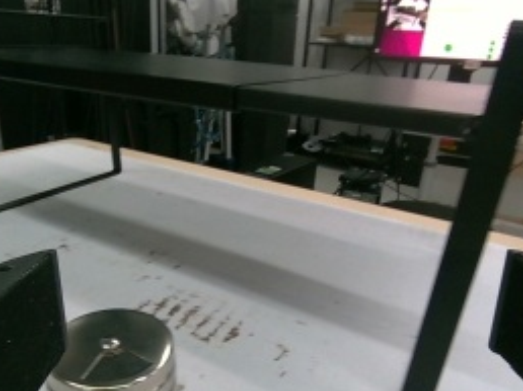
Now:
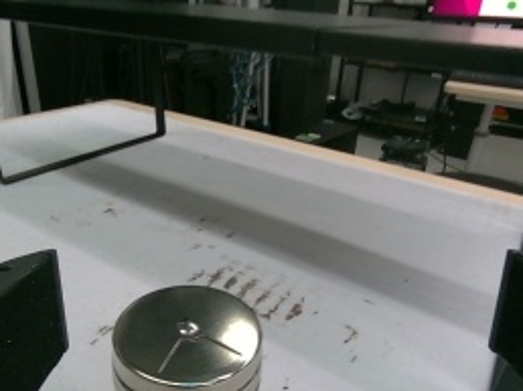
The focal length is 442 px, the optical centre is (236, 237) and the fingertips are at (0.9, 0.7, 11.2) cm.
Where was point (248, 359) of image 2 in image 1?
[159, 365]
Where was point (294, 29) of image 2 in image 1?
[215, 86]
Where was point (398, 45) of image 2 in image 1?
[298, 100]
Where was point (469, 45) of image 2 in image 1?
[352, 102]
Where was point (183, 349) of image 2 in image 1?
[105, 360]
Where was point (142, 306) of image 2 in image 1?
[72, 327]
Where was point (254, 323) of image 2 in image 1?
[167, 336]
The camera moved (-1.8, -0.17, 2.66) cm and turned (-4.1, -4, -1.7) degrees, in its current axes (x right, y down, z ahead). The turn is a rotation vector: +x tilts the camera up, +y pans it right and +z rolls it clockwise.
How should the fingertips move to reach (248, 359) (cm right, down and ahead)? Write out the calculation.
Same point in image 1: (159, 365)
Lens distortion: small
Corrected for the turn = (159, 365) rotated by (4.1, 4, 1.7) degrees = (188, 328)
Shift in x = 188 - 248 = -60 px
Pixels from centre = 188 - 236 = -48 px
Depth = (focal length * move right - pixels from centre * move ahead) / shift = (442 * (-1.8) - (-48) * 2.66) / (-60) = (-795.6 - (-127.68)) / (-60) = -667.92 / (-60) = 11.1 cm
Right of the camera = (x - centre x) * depth / focal length = (248 - 236) * 11.1 / 442 = 0.3 cm
Down from the camera = (y - centre y) * depth / focal length = (359 - 237) * 11.1 / 442 = 3.1 cm
Offset = (right, down, depth) - fingertips = (0.3, 3.1, 11.1) - (0.9, 0.7, 11.2) = (-0.6, 2.4, -0.1) cm
Would closing now pinch that exact spot? no
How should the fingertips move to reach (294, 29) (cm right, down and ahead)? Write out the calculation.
Same point in image 1: (215, 86)
Lens distortion: small
Corrected for the turn = (215, 86) rotated by (4.1, 4, 1.7) degrees = (251, 50)
Shift in x = 251 - 294 = -43 px
Pixels from centre = 251 - 236 = 15 px
Depth = (focal length * move right - pixels from centre * move ahead) / shift = (442 * (-1.8) - 15 * 2.66) / (-43) = (-795.6 - 39.9) / (-43) = -835.5 / (-43) = 19.4 cm
Right of the camera = (x - centre x) * depth / focal length = (294 - 236) * 19.4 / 442 = 2.5 cm
Down from the camera = (y - centre y) * depth / focal length = (29 - 237) * 19.4 / 442 = -9.1 cm
Offset = (right, down, depth) - fingertips = (2.5, -9.1, 19.4) - (0.9, 0.7, 11.2) = (1.6, -9.8, 8.2) cm
Would closing now pinch that exact spot? no
